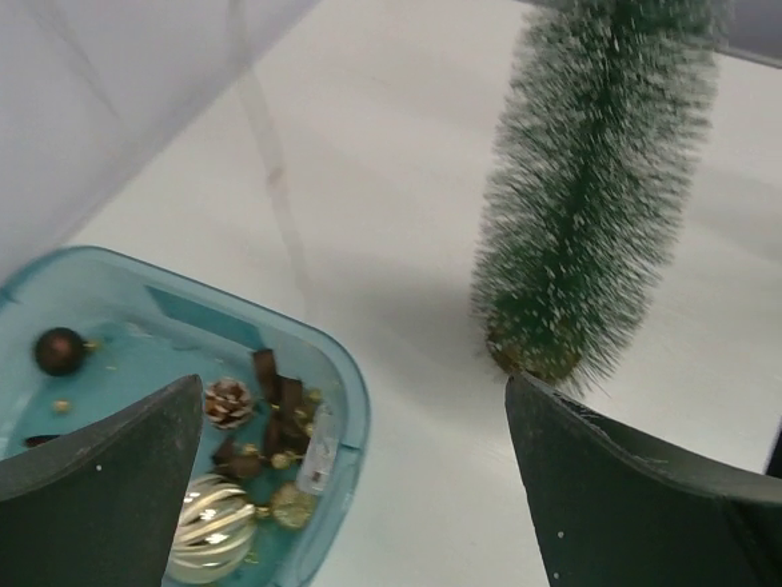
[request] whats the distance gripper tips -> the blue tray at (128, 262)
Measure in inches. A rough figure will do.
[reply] 15 inches
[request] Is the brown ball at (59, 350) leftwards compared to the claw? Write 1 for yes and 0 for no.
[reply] 1
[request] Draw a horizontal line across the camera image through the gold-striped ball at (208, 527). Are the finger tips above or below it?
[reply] above
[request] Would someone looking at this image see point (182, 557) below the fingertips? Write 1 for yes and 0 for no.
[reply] 1
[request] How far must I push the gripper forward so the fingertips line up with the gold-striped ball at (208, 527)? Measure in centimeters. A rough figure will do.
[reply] 4 centimeters
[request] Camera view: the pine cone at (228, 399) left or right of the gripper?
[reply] left
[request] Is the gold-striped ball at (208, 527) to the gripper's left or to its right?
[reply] left
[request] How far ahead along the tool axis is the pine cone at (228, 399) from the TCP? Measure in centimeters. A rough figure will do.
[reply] 15 centimeters
